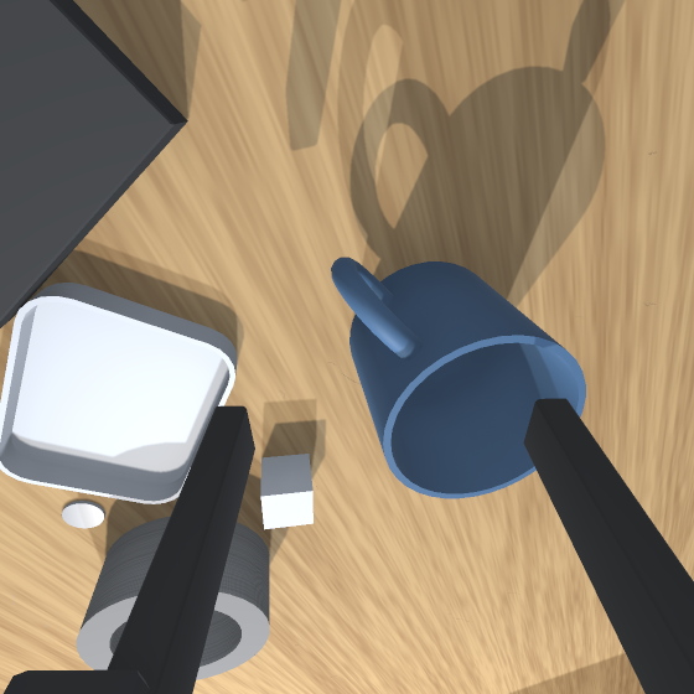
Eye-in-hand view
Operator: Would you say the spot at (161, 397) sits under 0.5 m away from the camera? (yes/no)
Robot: yes
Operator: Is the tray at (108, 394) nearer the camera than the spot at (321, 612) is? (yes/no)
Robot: yes
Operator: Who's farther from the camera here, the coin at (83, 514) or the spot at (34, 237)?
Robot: coin at (83, 514)
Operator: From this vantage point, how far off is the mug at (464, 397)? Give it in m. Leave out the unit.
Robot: 0.226
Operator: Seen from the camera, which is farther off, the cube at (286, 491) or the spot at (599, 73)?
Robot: cube at (286, 491)
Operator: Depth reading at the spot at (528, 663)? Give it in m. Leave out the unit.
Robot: 0.487
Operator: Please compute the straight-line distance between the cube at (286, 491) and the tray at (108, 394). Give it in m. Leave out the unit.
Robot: 0.106
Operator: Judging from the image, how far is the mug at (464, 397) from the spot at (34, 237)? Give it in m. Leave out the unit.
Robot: 0.203
